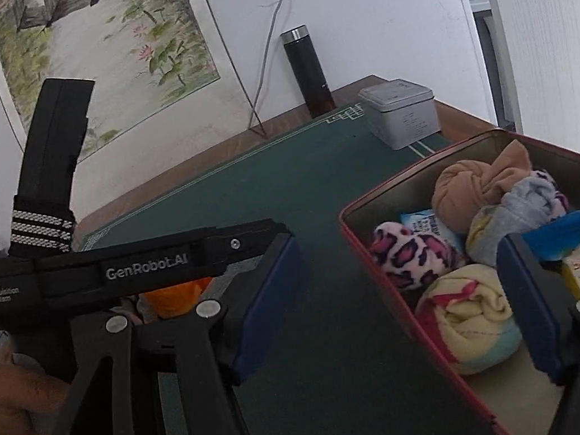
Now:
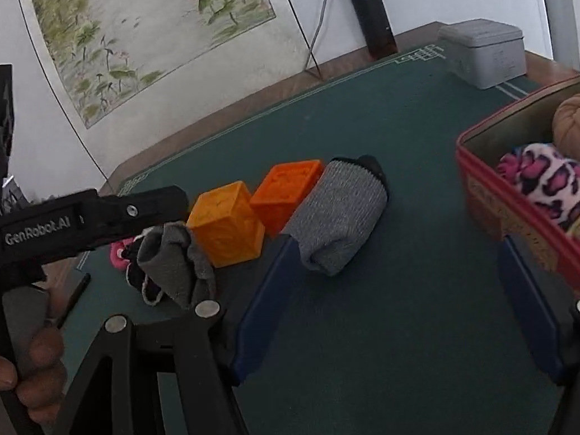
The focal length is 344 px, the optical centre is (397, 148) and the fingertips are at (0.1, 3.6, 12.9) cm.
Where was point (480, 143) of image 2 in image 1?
[365, 213]
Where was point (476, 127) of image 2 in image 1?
[358, 200]
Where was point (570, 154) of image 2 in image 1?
[443, 221]
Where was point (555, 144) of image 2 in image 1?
[433, 211]
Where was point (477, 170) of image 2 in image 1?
[353, 241]
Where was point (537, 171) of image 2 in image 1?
[385, 247]
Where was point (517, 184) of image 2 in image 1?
[374, 256]
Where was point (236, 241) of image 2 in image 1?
[178, 297]
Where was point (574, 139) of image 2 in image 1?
[444, 208]
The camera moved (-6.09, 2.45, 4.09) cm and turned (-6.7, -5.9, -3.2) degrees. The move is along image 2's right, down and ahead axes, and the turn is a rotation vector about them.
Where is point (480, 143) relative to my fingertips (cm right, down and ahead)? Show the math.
In image 1: (365, 213)
Lens distortion: small
Corrected for the turn = (365, 213) rotated by (6.7, 5.9, 3.2) degrees = (398, 171)
Disparity in x = 398 - 480 = -82 px
Pixels from centre = 398 - 397 = 1 px
Depth = (focal length * move right - pixels from centre * move ahead) / disparity = (344 * (-6.09) - 1 * 4.09) / (-82) = (-2094.96 - 4.09) / (-82) = -2099.05 / (-82) = 25.6 cm
Right of the camera: about 6.3 cm
Down from the camera: about -0.4 cm
Offset = (right, down, depth) - fingertips = (6.3, -0.4, 25.6) - (0.1, 3.6, 12.9) = (6.2, -4.0, 12.7) cm
Would the fingertips close on that exact spot? no
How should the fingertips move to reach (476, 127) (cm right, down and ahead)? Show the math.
In image 1: (358, 200)
Lens distortion: small
Corrected for the turn = (358, 200) rotated by (6.7, 5.9, 3.2) degrees = (392, 158)
Disparity in x = 392 - 476 = -84 px
Pixels from centre = 392 - 397 = -5 px
Depth = (focal length * move right - pixels from centre * move ahead) / disparity = (344 * (-6.09) - (-5) * 4.09) / (-84) = (-2094.96 - (-20.45)) / (-84) = -2074.51 / (-84) = 24.7 cm
Right of the camera: about 5.8 cm
Down from the camera: about -1.5 cm
Offset = (right, down, depth) - fingertips = (5.8, -1.5, 24.7) - (0.1, 3.6, 12.9) = (5.7, -5.1, 11.8) cm
Would the fingertips close on that exact spot? no
